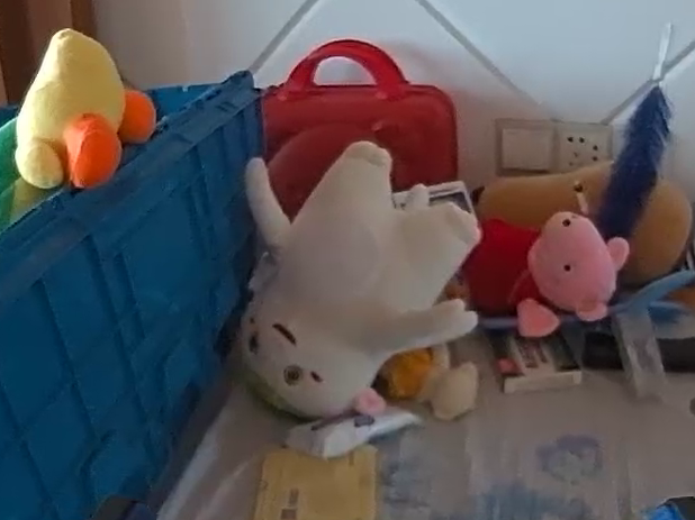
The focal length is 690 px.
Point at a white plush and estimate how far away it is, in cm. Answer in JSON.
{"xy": [358, 271], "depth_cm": 60.6}
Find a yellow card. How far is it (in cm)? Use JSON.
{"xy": [307, 494], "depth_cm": 58.1}
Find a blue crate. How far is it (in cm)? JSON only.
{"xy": [38, 388], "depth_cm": 35.6}
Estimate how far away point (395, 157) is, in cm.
87.5
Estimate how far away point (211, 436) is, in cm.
65.3
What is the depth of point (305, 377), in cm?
62.7
